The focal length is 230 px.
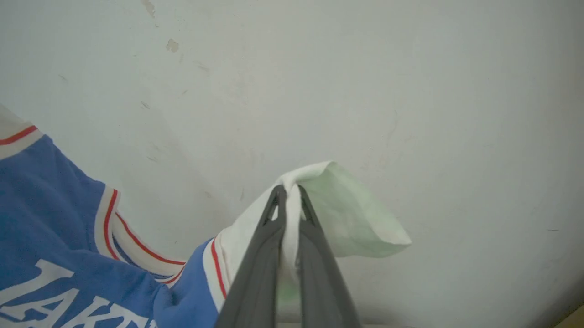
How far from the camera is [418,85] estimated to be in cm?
31.3

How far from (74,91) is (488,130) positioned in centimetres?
63.1

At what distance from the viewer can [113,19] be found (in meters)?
0.283

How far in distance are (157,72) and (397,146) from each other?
14.59 inches

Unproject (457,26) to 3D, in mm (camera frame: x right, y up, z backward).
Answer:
(214, 176, -278)

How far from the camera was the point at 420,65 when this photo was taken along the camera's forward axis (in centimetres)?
30.1

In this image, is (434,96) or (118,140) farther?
(118,140)

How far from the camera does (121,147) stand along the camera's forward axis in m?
0.366

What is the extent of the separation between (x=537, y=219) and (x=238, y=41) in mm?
634

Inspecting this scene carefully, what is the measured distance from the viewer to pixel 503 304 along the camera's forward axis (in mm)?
565

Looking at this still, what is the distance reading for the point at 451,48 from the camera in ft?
0.950

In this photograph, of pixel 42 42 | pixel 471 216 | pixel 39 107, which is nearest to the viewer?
pixel 42 42

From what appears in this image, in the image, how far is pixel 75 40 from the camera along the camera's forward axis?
0.965 feet

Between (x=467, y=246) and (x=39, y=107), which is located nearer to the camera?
(x=39, y=107)

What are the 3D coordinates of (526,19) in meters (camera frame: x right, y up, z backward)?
(0.306, 0.187, -0.269)

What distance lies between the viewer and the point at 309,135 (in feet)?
1.150

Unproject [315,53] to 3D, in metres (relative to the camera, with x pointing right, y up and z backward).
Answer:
(0.035, 0.147, -0.299)

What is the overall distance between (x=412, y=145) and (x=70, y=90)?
0.526 meters

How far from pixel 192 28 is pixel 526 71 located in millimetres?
459

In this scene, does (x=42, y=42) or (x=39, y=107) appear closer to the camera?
(x=42, y=42)

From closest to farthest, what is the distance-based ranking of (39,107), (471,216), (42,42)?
(42,42), (39,107), (471,216)

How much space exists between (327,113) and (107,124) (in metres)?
0.341

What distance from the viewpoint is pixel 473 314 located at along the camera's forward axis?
583 mm
